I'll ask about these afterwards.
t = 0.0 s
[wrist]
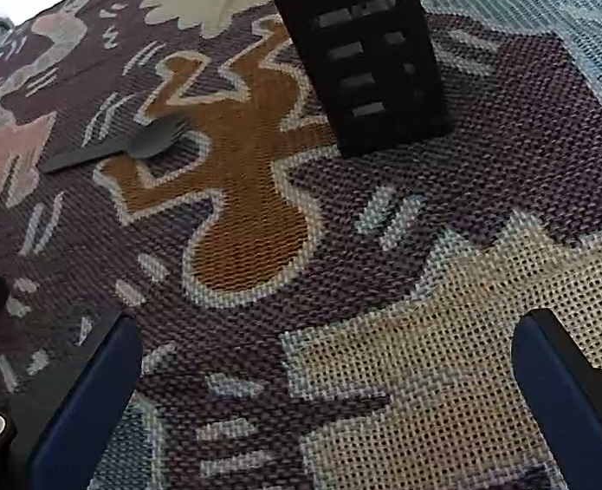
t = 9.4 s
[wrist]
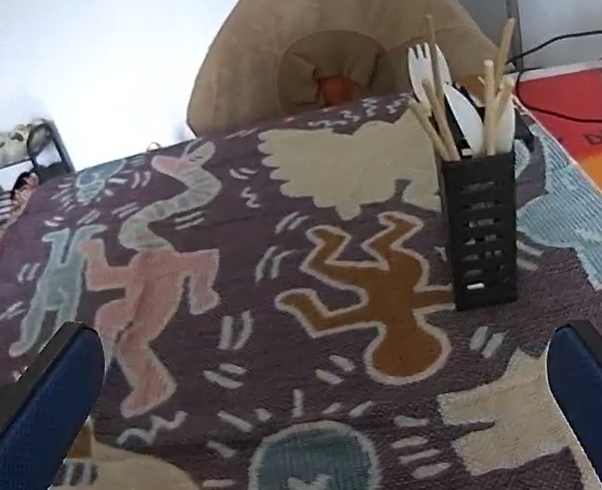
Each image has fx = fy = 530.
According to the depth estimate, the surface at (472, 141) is twenty-nine centimetres from the camera.
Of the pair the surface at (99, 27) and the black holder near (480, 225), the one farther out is the surface at (99, 27).
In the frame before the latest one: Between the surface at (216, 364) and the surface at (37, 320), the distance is ten centimetres.
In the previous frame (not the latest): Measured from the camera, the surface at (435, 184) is eighteen centimetres away.
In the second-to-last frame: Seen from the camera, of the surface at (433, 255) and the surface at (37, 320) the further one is the surface at (37, 320).
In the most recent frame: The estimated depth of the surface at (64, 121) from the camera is one hundred ninety-three centimetres.
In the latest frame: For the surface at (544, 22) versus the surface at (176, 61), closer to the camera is the surface at (544, 22).
